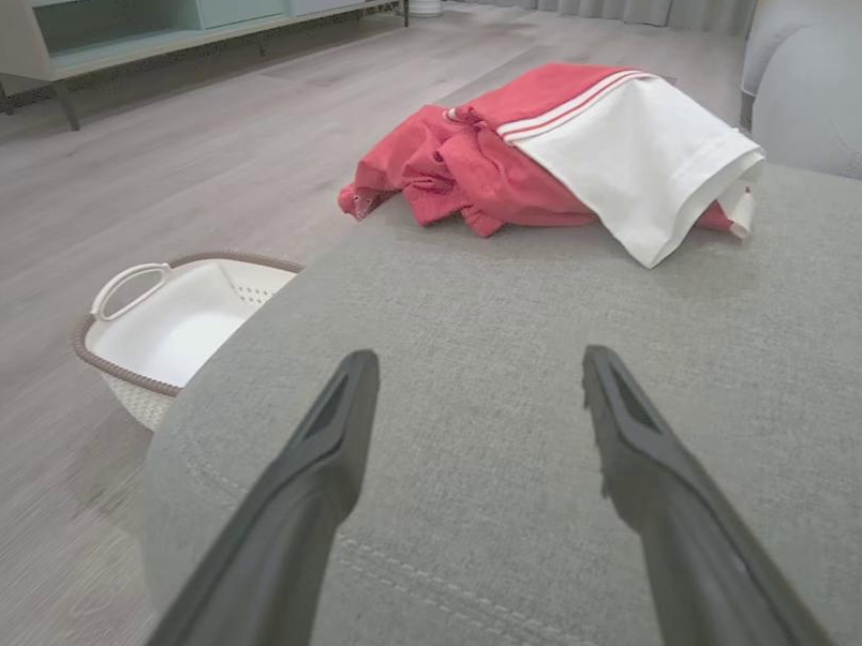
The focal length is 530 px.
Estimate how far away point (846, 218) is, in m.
0.370
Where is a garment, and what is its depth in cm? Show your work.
Location: (475, 160)
Edges: (542, 225), (569, 64)
Span in pixels = √((569 − 542)² + (225 − 64)²) = 163 px
True span ≈ 10.9 cm
Distance from the camera = focal length × true span ÷ span in pixels = 530 × 10.9 ÷ 163 = 35.4 cm
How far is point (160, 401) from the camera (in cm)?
50.0
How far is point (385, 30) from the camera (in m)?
2.844
